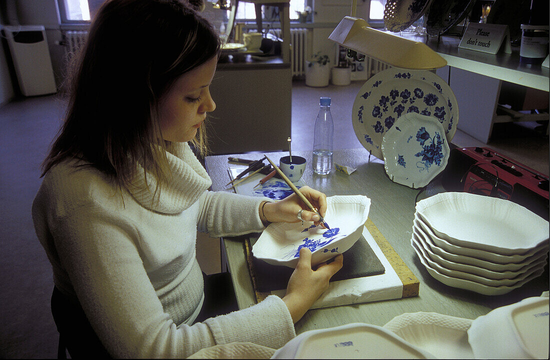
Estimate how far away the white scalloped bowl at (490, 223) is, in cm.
86.4
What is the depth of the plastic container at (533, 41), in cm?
78.2
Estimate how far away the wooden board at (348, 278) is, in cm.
83.5
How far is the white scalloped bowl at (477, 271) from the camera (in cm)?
74.8
